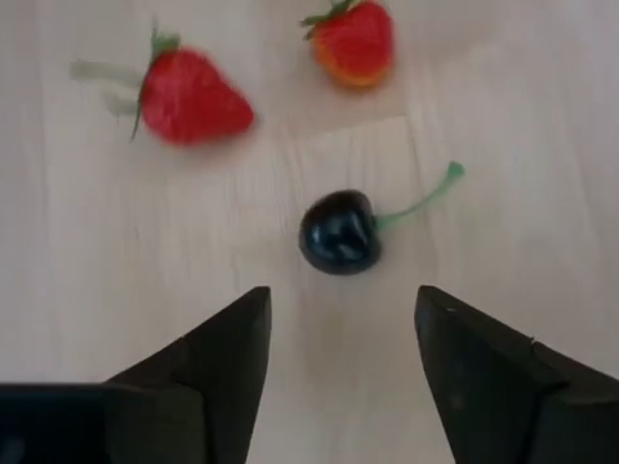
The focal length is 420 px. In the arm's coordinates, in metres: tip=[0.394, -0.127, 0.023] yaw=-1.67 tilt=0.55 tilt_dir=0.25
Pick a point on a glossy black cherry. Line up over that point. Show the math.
Glossy black cherry: at (341, 232)
Where the gripper would land: (357, 307)
Gap right in the image ≈ -0.003 m
Gap up in the image ≈ 0.023 m
Image right, in the arm's axes = (cos(yaw), sin(yaw)) = (cos(-1.67), sin(-1.67)) = (-0.099, -0.995)
Image up, in the arm's axes = (-sin(yaw), cos(yaw)) = (0.995, -0.099)
Move = gap right · image right + gap up · image up = -0.003 · (-0.099, -0.995) + 0.023 · (0.995, -0.099) = (0.023, 0.001) m
Target = tip + move = (0.394, -0.127) + (0.023, 0.001) = (0.417, -0.126) m
Length of the move = √(0.023² + 0.001²) = 0.023 m
Lined up before the move (within 0.02 m)? 0.023 ≥ 0.02, so no
